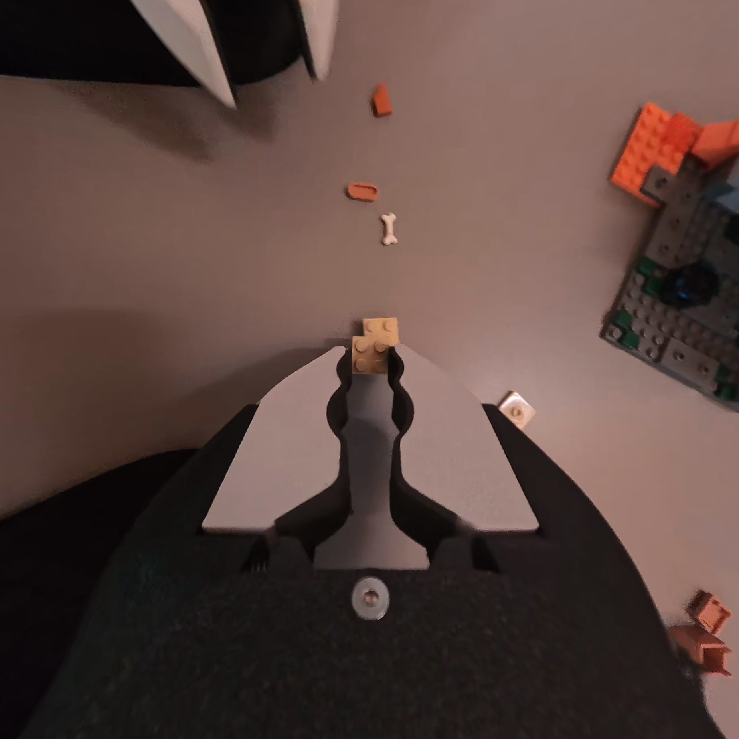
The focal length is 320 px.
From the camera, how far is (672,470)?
0.587 ft

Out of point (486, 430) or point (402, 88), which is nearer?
point (486, 430)

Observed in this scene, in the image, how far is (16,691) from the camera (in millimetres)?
122

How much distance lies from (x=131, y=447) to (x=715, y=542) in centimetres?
31.1

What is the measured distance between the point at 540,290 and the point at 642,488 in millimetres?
123

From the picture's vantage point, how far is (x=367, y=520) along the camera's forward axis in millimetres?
159

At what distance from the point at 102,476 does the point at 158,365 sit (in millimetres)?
52

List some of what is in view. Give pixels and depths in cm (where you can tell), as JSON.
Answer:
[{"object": "tan tile", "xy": [517, 413]}, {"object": "orange plate", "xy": [652, 153], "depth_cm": 17.6}, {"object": "orange slope", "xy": [381, 101], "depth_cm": 16.0}]

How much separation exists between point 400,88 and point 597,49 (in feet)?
0.38

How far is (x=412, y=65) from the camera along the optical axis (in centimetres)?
16.7

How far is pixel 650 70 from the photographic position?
7.18 inches

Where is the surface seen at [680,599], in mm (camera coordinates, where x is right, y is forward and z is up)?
(172, 178, -127)

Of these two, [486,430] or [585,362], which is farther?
[585,362]

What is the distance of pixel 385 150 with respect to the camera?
164mm

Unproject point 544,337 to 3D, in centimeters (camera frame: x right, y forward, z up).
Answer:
(9.3, 17.2, 1.7)

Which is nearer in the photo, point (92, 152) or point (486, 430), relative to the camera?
point (486, 430)

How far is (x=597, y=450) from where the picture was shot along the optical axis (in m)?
0.17

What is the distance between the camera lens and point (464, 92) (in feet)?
0.56
